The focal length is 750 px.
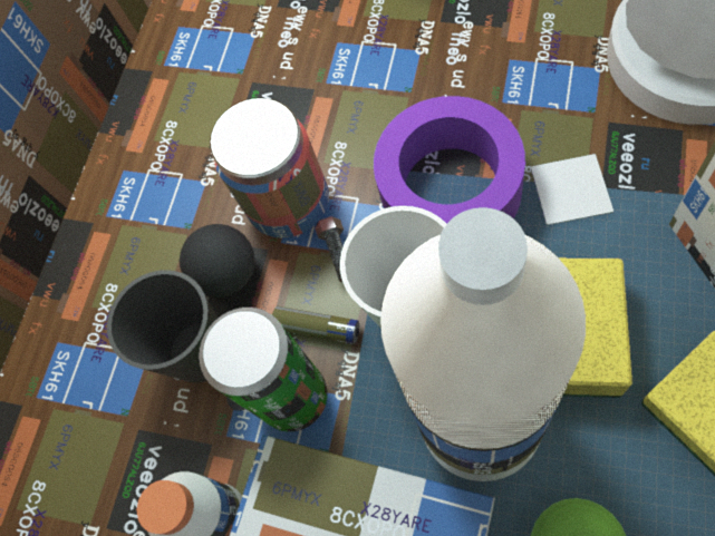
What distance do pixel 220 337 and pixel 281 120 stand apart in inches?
6.70

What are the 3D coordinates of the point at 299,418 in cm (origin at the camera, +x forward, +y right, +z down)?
(52.0, -4.0, 10.3)

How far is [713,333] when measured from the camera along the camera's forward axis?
0.507m

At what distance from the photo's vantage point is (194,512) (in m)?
0.461

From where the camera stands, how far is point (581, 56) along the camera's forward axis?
63.5cm

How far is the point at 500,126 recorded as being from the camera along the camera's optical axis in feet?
1.857

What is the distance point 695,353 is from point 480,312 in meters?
0.305

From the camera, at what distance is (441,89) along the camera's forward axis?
64.3 cm

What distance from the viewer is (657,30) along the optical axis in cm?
53.2

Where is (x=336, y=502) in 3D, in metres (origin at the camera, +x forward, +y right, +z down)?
(0.469, -0.013, 0.145)

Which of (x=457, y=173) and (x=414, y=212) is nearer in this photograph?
(x=414, y=212)

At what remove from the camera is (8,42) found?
0.753m

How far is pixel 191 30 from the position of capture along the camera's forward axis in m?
0.708

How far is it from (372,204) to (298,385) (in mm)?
192

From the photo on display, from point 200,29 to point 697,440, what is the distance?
550 millimetres
